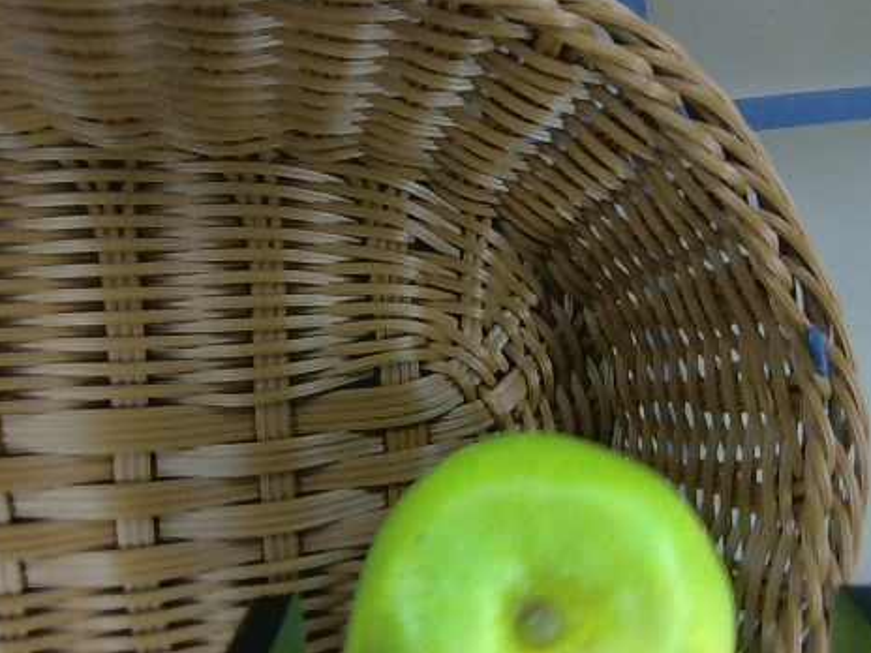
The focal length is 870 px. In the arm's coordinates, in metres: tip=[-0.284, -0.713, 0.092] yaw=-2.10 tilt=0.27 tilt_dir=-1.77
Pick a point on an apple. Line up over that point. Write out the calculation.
Apple: at (545, 603)
Going straight down, the gripper lands at: (536, 579)
Error right in the picture ~ 0.002 m
Error up in the picture ~ -0.005 m
Picture right, in the arm's axes = (cos(yaw), sin(yaw)) = (cos(-2.10), sin(-2.10)) = (-0.505, -0.863)
Picture up, in the arm's axes = (-sin(yaw), cos(yaw)) = (0.863, -0.505)
Move = error right * picture right + error up * picture up = 0.002 * (-0.505, -0.863) + (-0.005) * (0.863, -0.505) = (-0.005, 0.001) m
Target = tip + move = (-0.284, -0.713) + (-0.005, 0.001) = (-0.289, -0.712) m
Length of the move = sqrt((-0.005)**2 + 0.001**2) = 0.005 m
Lined up before the move (within 0.02 m)? 0.005 < 0.02, so yes
